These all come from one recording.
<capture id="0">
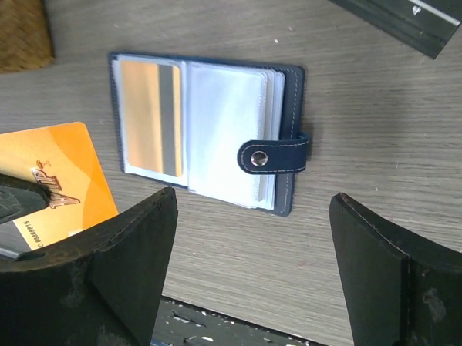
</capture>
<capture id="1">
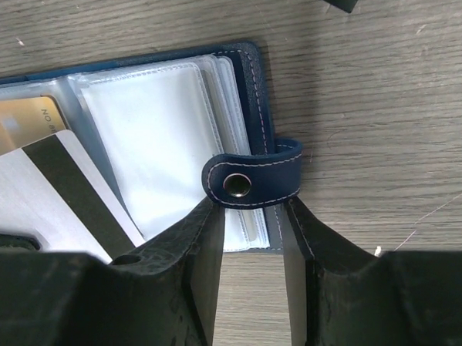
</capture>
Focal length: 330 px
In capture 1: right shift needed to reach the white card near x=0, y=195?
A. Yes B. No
B.
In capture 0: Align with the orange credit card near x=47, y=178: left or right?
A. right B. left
B.
